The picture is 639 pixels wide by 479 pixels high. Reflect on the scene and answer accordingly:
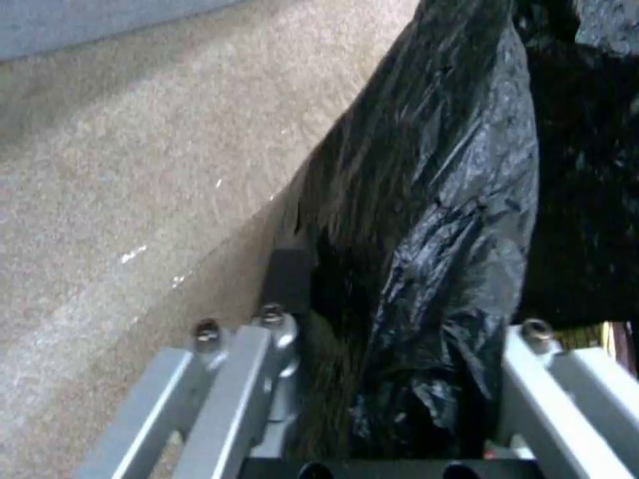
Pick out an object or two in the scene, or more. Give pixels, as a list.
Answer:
- crinkly black bag (460, 220)

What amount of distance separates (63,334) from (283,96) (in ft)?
0.905

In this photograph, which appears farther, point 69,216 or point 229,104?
point 229,104

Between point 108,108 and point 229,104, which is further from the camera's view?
point 229,104

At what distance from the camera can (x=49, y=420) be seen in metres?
0.238

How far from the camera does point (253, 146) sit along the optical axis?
355 millimetres

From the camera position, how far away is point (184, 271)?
29.9cm

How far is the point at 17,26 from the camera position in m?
0.249

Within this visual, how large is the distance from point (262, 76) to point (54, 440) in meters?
0.317

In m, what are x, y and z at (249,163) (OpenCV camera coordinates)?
(-0.077, -0.063, 0.349)

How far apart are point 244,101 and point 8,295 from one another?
24.1 centimetres

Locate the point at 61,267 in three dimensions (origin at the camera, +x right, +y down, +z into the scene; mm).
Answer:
(-209, 15, 259)

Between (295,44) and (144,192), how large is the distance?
0.228 meters

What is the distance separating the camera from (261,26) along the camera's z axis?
1.277 feet

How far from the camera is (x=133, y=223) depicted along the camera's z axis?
0.288m

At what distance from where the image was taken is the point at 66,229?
26.5 centimetres

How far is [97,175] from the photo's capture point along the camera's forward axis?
283mm
